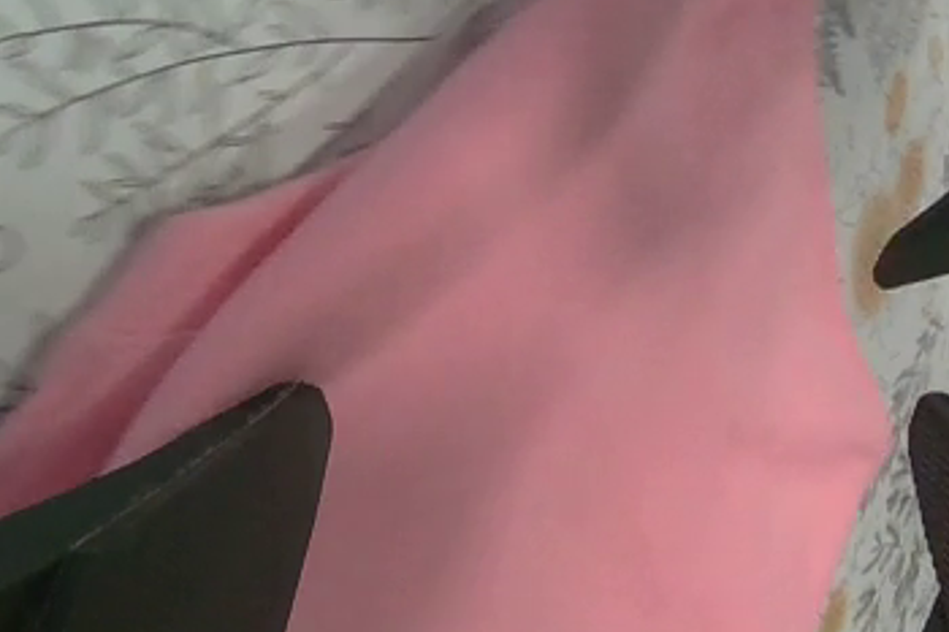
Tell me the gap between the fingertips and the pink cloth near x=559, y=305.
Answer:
53 millimetres
